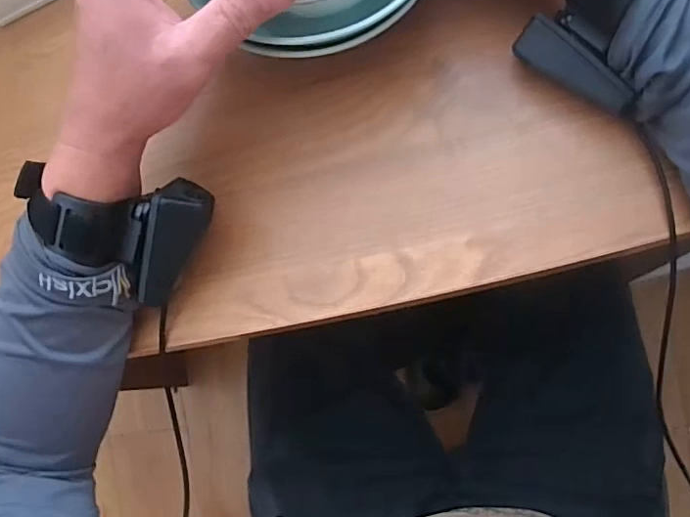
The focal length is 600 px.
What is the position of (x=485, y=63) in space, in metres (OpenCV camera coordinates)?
(0.086, -0.113, 0.337)

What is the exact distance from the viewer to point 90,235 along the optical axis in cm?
28.5

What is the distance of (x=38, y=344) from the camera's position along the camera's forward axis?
0.30 meters

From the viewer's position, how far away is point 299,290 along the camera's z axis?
0.34 m

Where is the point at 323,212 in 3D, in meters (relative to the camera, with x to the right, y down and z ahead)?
(-0.013, -0.026, 0.344)

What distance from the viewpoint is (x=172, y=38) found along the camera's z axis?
0.822 feet

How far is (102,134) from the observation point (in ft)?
0.86

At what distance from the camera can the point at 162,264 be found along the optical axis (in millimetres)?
315

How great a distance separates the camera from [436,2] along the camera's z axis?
35.1 centimetres

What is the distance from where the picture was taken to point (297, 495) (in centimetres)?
54.2

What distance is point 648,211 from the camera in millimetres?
307

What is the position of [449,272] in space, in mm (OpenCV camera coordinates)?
(57, 7, 323)

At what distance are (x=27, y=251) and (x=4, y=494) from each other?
145 millimetres
